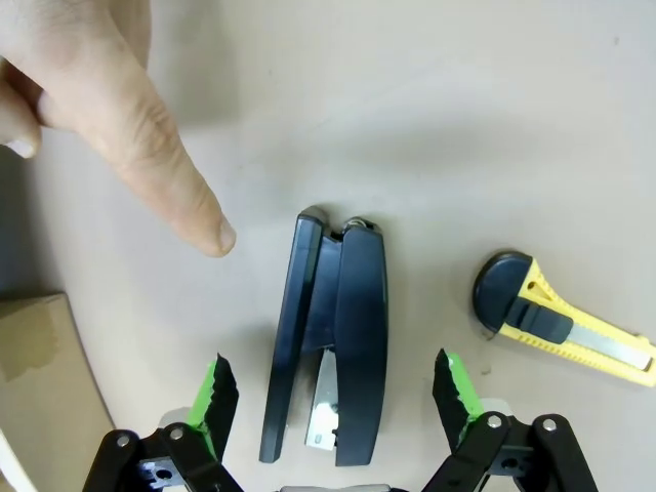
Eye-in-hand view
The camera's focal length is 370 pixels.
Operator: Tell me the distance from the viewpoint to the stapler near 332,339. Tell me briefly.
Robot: 14.9 cm.
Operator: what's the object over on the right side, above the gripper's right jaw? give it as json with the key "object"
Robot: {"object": "utility knife"}
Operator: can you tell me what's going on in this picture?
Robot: a hand is pointing a finger toward a dark stapler on a pale surface, with a utility knife to the right, part of a cardboard box on the left and a gripper's two jaws at the bottom.
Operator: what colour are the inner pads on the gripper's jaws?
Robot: bright green
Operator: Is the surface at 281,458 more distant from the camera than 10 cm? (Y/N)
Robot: Y
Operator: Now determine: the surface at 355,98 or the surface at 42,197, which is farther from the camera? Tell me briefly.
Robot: Looks like the surface at 42,197.
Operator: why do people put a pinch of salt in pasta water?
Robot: it seasons the pasta while it cooks.
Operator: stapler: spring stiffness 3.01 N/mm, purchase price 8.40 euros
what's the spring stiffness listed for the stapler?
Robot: 3.01 N/mm
